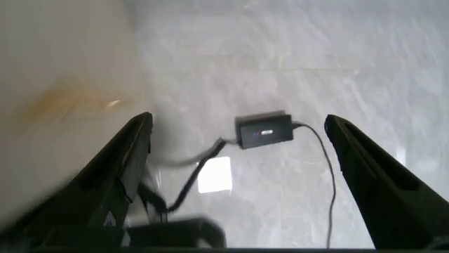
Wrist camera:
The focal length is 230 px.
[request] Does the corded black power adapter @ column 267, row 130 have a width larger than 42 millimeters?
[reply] yes
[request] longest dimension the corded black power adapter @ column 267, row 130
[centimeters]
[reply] I make the corded black power adapter @ column 267, row 130 about 20.0 centimeters.
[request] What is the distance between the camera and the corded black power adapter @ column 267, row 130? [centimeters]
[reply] Its depth is about 81.6 centimeters.
